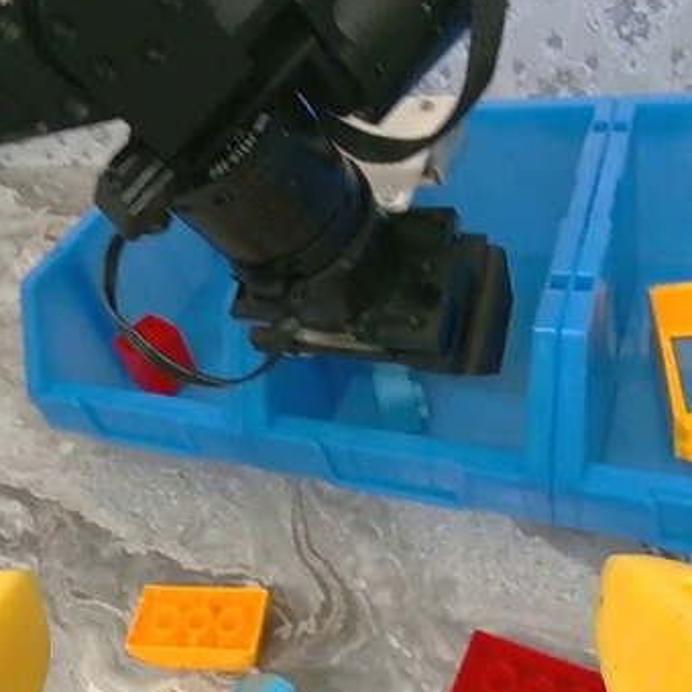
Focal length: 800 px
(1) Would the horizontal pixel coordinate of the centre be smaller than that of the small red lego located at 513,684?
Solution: Yes
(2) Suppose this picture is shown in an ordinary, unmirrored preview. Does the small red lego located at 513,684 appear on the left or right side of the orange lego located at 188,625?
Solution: Right
